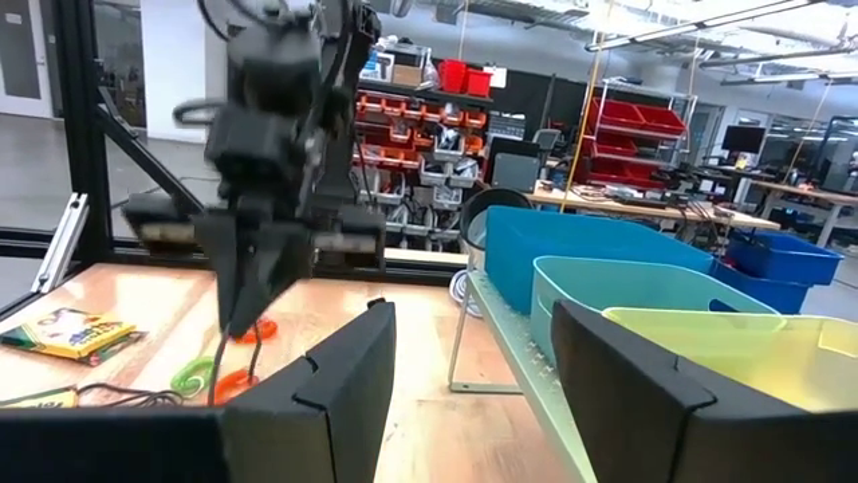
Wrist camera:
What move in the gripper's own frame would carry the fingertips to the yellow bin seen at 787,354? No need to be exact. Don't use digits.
two hundred eighteen millimetres right; one hundred eight millimetres down; one hundred thirty-seven millimetres forward
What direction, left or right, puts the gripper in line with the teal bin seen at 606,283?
right
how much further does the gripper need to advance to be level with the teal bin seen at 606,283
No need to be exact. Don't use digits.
two hundred twenty-four millimetres
